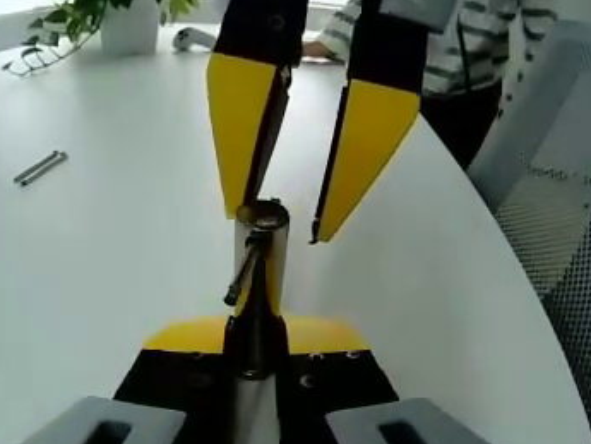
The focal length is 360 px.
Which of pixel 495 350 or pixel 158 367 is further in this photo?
pixel 495 350

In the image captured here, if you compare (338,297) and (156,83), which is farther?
(156,83)

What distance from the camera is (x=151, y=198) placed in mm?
204

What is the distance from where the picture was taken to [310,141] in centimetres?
30.9

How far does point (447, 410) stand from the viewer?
0.109 metres

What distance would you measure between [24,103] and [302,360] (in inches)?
17.95

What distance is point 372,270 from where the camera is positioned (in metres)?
0.174

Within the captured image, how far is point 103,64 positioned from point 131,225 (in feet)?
1.836

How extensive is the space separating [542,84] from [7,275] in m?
0.374

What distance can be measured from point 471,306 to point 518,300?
0.098 ft

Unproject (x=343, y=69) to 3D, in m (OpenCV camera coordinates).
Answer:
(0.100, -0.293, 0.658)

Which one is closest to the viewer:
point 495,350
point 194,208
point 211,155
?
point 495,350

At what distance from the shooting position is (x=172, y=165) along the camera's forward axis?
24.4 cm

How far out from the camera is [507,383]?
11.7cm

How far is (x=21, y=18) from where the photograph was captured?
2.221 meters

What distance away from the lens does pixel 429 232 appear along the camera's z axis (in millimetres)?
206

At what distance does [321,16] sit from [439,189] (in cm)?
220.4

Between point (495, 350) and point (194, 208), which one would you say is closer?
point (495, 350)

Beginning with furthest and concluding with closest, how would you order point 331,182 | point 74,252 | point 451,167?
1. point 451,167
2. point 74,252
3. point 331,182

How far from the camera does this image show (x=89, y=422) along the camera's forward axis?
5.4cm

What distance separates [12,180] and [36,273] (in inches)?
4.38

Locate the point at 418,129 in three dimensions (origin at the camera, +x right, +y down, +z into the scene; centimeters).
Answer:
(13.7, -9.6, 37.1)

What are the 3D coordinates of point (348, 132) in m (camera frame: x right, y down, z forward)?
(0.014, -0.023, 0.093)
